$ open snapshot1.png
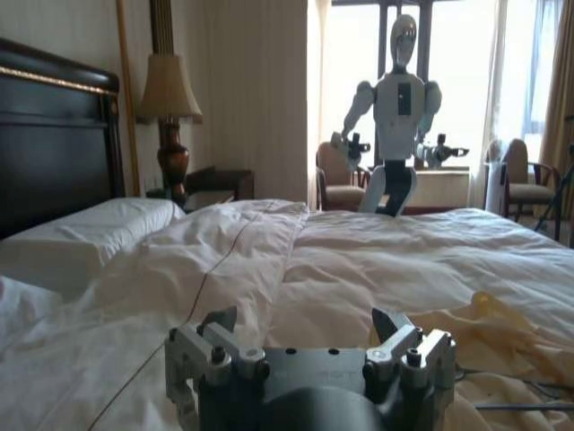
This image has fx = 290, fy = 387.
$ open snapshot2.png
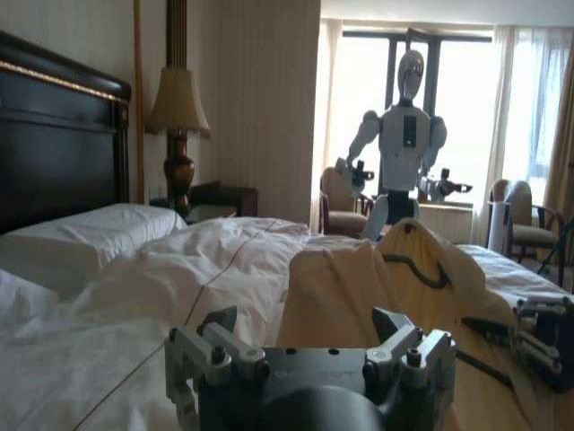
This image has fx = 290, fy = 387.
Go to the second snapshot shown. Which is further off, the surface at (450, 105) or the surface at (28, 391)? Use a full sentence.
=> In terms of distance to the camera, between the surface at (450, 105) and the surface at (28, 391) the larger belongs to the surface at (450, 105).
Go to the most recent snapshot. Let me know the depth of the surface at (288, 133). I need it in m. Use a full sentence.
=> The estimated depth of the surface at (288, 133) from the camera is 3.4 m.
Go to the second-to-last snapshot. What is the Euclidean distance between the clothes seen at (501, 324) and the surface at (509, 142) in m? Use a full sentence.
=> The actual distance between the clothes seen at (501, 324) and the surface at (509, 142) is close to 3.8 m.
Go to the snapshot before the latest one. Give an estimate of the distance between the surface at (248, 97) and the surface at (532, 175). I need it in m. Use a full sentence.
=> The surface at (248, 97) and the surface at (532, 175) are 3.9 m apart.
